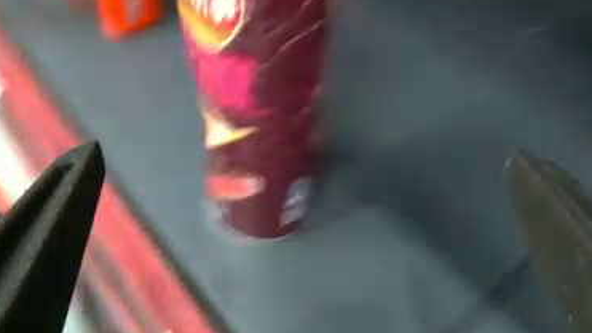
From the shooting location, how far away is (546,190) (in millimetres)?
105

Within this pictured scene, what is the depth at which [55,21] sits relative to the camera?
1.505 feet

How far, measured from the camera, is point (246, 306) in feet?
0.944

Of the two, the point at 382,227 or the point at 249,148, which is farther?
the point at 382,227

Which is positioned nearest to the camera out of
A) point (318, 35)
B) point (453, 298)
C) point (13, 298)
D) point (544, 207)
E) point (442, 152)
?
point (13, 298)

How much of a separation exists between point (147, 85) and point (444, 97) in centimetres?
23.2

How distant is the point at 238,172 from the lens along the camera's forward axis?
272mm

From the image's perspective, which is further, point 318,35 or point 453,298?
point 453,298

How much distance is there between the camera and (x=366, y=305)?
0.295m

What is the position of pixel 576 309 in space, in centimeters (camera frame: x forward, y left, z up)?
(9.5, -5.0, -2.6)

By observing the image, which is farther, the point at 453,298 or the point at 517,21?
the point at 517,21

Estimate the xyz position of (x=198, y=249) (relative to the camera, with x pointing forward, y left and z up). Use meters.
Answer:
(0.312, 0.059, -0.050)

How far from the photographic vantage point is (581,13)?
0.378 metres

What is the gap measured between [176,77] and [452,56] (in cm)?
22.9

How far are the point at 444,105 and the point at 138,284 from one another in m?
0.257

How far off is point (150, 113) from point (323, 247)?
16.8cm

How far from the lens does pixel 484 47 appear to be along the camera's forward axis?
440 millimetres

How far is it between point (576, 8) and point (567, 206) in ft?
1.114

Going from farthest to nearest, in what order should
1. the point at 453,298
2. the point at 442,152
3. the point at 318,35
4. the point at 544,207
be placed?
the point at 442,152, the point at 453,298, the point at 318,35, the point at 544,207

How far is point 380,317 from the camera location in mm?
290

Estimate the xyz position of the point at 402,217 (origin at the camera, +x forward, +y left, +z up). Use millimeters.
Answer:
(335, -68, -33)

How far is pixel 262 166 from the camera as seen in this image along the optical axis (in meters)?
0.267

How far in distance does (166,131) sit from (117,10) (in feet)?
0.392
